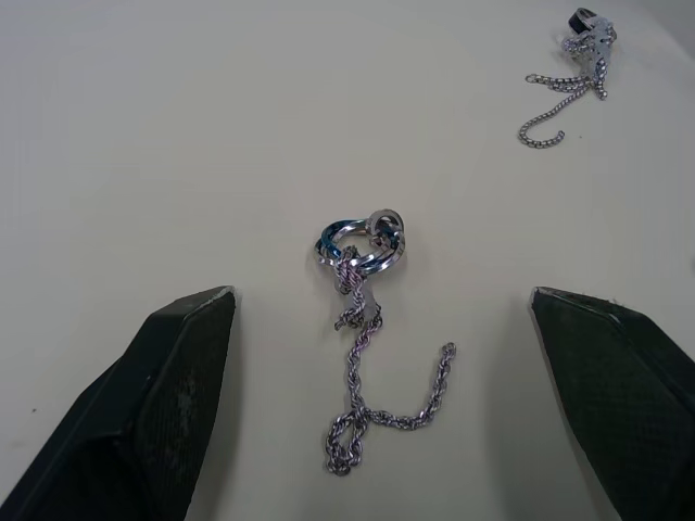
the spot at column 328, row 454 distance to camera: 87 millimeters
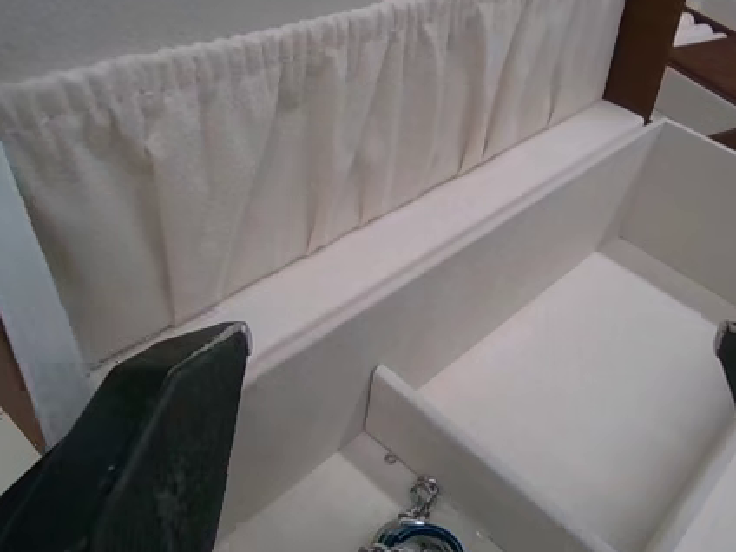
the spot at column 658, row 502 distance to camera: 186 millimeters
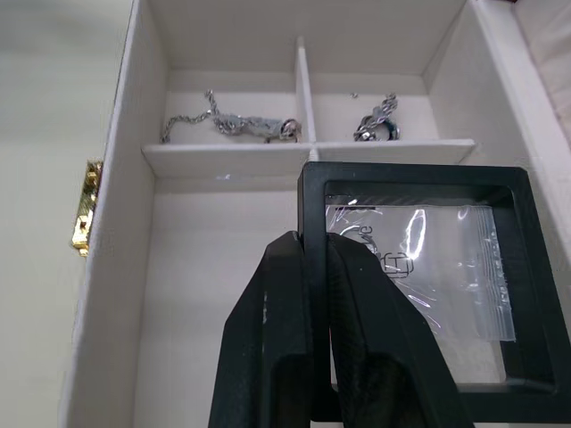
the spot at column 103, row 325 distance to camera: 110 millimeters
